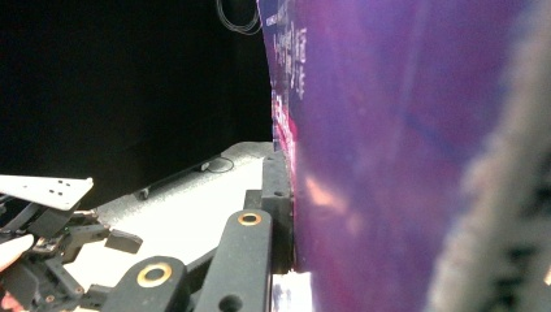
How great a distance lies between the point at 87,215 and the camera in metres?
0.343

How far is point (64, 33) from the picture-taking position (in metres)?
1.009

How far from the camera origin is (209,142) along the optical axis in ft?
5.318

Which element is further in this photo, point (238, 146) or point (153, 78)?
point (238, 146)

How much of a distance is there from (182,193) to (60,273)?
1.388 m

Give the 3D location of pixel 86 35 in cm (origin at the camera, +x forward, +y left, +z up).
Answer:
(105.3, 70.8, 45.2)

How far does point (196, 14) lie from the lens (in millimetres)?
1297

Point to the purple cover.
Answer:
(402, 130)

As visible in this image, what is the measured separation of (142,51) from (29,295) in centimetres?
117.4

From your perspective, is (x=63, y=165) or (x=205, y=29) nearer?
(x=63, y=165)

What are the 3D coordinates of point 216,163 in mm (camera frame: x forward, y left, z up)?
(1880, 388, -49)

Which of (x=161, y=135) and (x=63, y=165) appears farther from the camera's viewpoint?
(x=161, y=135)

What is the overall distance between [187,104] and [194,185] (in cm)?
49.2

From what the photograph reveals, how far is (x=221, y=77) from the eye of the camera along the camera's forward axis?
1498mm

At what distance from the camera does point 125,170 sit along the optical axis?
1354 mm

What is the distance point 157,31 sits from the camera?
3.986ft

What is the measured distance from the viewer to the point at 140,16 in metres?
1.150

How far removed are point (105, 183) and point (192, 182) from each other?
1.574 ft
